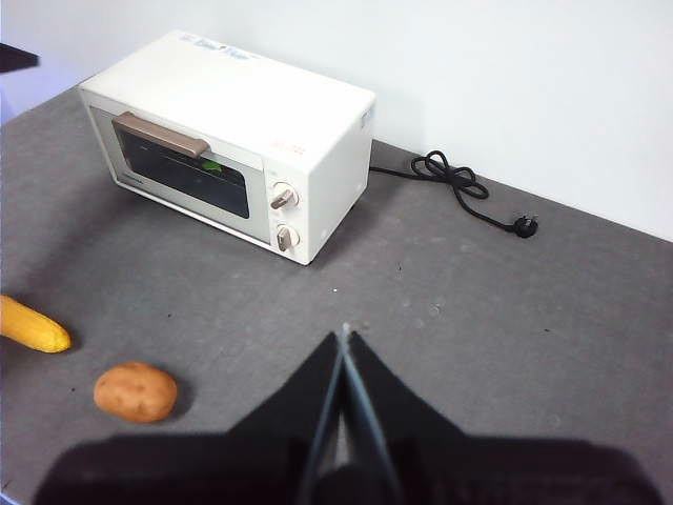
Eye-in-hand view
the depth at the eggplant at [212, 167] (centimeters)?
around 63.9cm
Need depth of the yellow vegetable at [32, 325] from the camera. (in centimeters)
around 58.2cm
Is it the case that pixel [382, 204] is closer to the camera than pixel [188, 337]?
no
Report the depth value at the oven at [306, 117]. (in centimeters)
around 63.1cm
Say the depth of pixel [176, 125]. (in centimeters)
around 60.8cm
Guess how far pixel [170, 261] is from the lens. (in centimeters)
around 71.1cm
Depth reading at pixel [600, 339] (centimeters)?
around 67.5cm
